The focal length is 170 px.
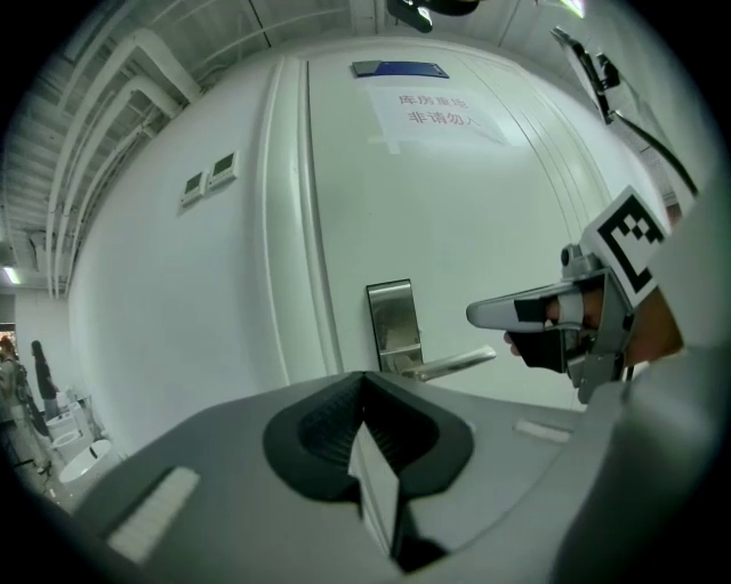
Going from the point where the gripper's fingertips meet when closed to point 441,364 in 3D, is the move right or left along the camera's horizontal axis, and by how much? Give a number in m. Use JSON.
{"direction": "right", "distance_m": 0.087}

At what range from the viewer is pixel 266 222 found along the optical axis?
253 millimetres

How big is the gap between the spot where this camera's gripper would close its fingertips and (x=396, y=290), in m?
0.160

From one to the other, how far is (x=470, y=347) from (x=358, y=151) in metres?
0.405

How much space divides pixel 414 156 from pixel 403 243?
179 mm

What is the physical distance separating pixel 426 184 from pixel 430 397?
0.318 meters

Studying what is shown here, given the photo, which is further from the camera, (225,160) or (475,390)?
(225,160)

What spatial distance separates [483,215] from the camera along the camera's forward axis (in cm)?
26.1

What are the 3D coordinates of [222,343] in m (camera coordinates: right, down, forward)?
(-0.274, 0.101, 0.266)

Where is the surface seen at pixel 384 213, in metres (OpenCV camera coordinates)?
(0.030, -0.126, 0.266)

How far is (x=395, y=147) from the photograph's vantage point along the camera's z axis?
27.0 cm

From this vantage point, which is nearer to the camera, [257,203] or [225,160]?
[257,203]

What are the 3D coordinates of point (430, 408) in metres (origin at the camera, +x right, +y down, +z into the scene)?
(0.026, 0.049, 0.061)

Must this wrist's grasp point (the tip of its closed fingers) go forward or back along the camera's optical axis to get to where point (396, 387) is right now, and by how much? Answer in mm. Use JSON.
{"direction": "back", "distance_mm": 28}

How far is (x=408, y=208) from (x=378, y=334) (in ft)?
0.689

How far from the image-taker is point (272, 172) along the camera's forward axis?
260mm

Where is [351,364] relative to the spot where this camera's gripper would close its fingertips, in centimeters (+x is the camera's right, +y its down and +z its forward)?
(-3.1, 6.2, 14.9)

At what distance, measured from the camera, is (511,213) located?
0.853ft

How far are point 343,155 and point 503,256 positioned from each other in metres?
0.346

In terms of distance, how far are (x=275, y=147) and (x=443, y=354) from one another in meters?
0.498

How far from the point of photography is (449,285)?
0.851ft

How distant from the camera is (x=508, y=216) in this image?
0.260 metres

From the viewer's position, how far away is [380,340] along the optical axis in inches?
9.89

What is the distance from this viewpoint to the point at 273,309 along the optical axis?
0.809 ft
